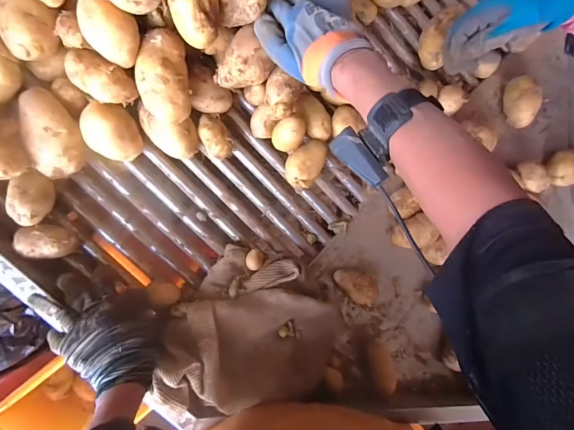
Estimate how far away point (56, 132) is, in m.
0.394
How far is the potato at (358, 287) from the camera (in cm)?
52.2
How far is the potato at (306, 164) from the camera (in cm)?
50.1
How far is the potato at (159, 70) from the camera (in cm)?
41.6
